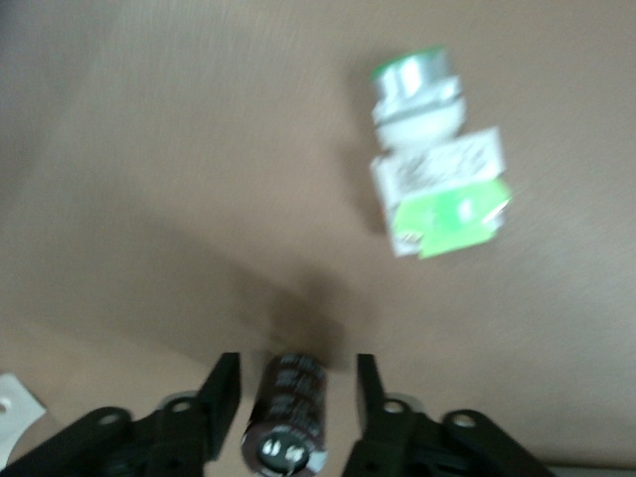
(1) What's the fingertip-to-target distance if the target is the capacitor near <288, 417>?
Solution: 31 mm
